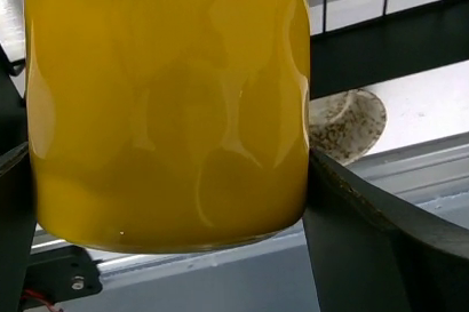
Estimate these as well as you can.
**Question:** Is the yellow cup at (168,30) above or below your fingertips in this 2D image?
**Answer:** above

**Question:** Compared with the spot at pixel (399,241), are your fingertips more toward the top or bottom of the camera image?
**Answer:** top

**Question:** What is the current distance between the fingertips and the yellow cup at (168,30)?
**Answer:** around 5.9 centimeters

